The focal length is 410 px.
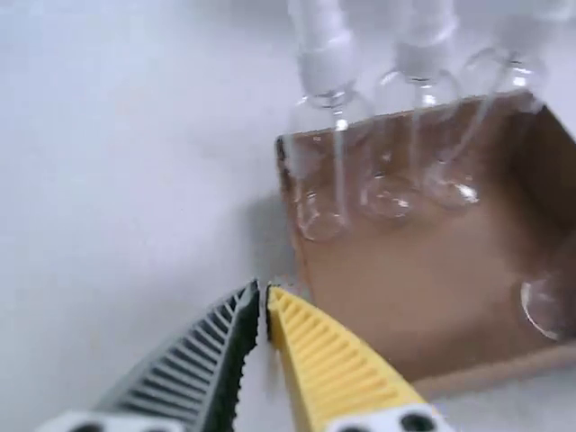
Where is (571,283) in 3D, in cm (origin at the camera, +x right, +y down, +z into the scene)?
(14.9, 3.5, 20.8)

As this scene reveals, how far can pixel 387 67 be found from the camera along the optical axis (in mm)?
282

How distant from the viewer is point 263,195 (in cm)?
24.3

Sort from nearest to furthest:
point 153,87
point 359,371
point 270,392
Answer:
point 359,371, point 270,392, point 153,87

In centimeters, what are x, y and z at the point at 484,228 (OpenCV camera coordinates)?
(11.3, 0.8, 22.5)

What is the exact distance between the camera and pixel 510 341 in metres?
0.199

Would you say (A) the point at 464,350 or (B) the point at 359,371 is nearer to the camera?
(B) the point at 359,371

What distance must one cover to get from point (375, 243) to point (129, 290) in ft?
0.450

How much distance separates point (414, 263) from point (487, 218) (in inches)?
1.97

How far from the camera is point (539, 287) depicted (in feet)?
0.686

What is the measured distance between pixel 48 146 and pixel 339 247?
19.7 cm

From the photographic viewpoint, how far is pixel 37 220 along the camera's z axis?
0.243 meters

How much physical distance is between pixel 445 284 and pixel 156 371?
0.168 meters

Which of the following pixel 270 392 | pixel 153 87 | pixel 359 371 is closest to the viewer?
pixel 359 371

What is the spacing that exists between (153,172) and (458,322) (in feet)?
0.632

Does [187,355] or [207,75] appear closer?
[187,355]

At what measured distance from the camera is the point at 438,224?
22.8cm

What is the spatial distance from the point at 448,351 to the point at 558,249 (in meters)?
0.083

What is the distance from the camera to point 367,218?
23.2 cm

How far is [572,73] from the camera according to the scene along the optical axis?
0.883ft

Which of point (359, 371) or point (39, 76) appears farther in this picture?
point (39, 76)

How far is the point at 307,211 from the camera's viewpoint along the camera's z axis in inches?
9.01

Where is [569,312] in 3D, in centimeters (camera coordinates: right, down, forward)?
(14.3, 4.9, 20.1)
